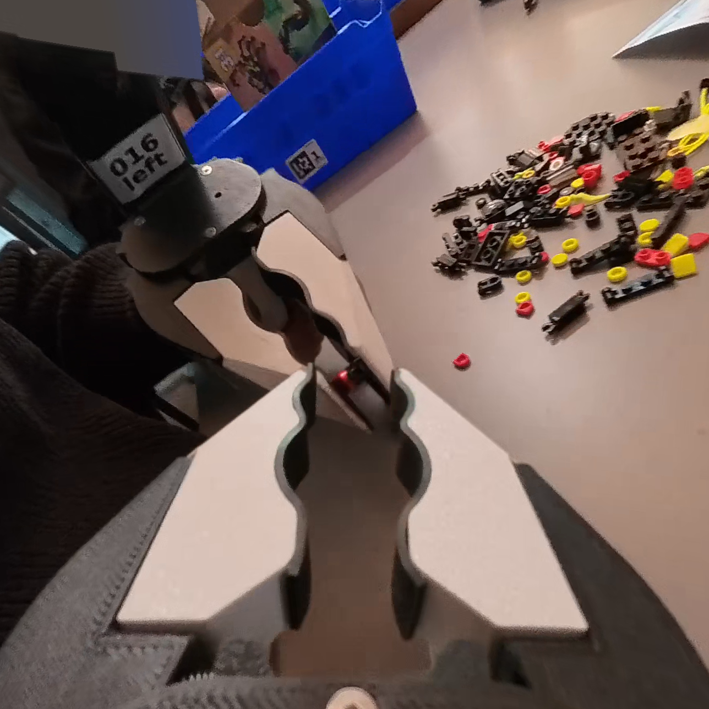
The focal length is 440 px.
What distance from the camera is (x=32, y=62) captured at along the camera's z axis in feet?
0.502

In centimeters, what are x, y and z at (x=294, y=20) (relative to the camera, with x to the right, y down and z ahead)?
(-6.8, -36.4, 55.2)

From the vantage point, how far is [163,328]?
19.0 centimetres

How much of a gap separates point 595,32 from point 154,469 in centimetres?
49.0

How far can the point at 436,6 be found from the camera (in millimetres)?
767

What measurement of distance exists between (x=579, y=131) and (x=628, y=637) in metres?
0.343

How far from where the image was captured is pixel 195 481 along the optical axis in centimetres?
8.5

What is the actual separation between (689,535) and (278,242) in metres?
0.189

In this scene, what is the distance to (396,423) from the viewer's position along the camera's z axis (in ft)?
0.415

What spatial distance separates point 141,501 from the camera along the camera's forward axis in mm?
80

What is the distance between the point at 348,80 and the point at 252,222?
1.159 ft

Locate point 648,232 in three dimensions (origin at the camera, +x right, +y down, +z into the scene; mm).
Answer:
(148, -58, 233)

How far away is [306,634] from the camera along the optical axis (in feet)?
0.614

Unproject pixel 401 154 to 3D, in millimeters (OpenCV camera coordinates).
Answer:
(47, -193, 476)

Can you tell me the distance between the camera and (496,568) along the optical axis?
67mm

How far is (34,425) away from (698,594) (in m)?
0.304

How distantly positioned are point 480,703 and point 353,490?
18.6cm

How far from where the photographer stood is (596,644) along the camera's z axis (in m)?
0.056
